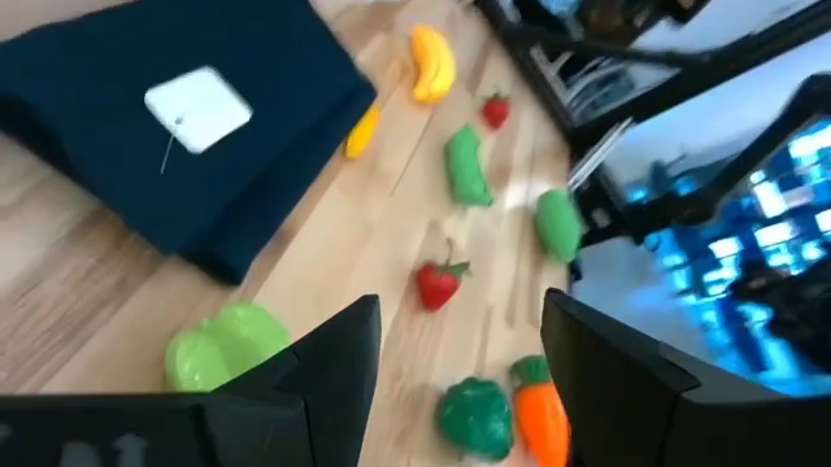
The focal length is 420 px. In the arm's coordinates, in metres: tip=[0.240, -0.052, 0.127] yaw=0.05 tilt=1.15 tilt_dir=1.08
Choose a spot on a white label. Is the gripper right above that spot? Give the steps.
White label: pixel (195, 103)
Spot straight below the gripper: (212, 386)
Error right in the picture ≈ -0.050 m
Error up in the picture ≈ 0.132 m
Picture right, in the arm's axes = (cos(yaw), sin(yaw)) = (cos(0.05), sin(0.05)) = (0.999, 0.050)
Picture up, in the arm's axes = (-sin(yaw), cos(yaw)) = (-0.050, 0.999)
Move = error right × picture right + error up × picture up = -0.050 × (0.999, 0.050) + 0.132 × (-0.050, 0.999) = (-0.057, 0.129) m
New position = tip + move = (0.240, -0.052) + (-0.057, 0.129) = (0.183, 0.077) m
Distance to move = √((-0.057)² + 0.129²) = 0.141 m
Lined up (within 0.02 m)? 0.141 ≥ 0.02, so no
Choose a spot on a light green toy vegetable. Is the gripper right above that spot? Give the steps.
Light green toy vegetable: pixel (469, 183)
Spot straight below the gripper: (212, 386)
Error right in the picture ≈ 0.171 m
Error up in the picture ≈ 0.201 m
Picture right, in the arm's axes = (cos(yaw), sin(yaw)) = (cos(0.05), sin(0.05)) = (0.999, 0.050)
Picture up, in the arm's axes = (-sin(yaw), cos(yaw)) = (-0.050, 0.999)
Move = error right × picture right + error up × picture up = 0.171 × (0.999, 0.050) + 0.201 × (-0.050, 0.999) = (0.161, 0.209) m
New position = tip + move = (0.240, -0.052) + (0.161, 0.209) = (0.401, 0.157) m
Distance to move = √(0.161² + 0.209²) = 0.264 m
Lined up (within 0.02 m)? 0.264 ≥ 0.02, so no
